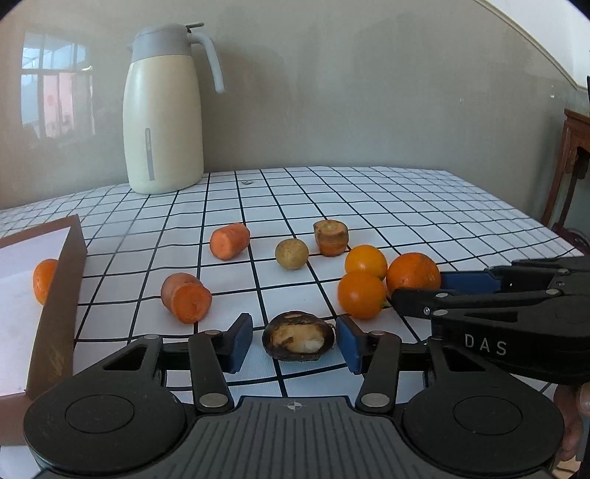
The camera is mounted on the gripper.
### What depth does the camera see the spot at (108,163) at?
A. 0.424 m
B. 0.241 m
A

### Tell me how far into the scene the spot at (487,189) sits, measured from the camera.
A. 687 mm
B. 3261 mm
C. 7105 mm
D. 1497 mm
A

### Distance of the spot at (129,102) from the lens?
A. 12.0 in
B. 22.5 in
A

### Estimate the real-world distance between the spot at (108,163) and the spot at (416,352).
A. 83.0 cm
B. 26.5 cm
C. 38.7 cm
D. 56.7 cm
D

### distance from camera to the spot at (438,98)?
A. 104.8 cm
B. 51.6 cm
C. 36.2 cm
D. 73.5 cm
B

